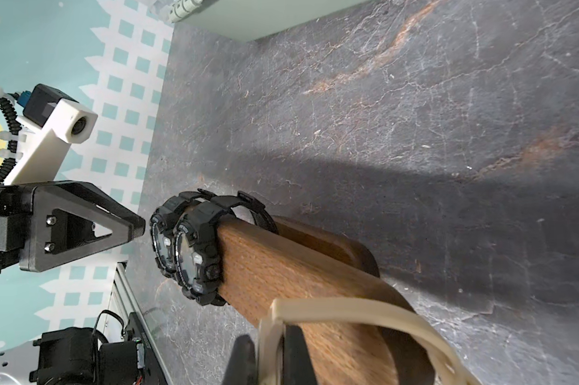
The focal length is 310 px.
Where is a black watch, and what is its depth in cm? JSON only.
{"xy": [167, 214], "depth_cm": 25.4}
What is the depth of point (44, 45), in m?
0.654
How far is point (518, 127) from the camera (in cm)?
15.9
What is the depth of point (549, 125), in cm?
14.9
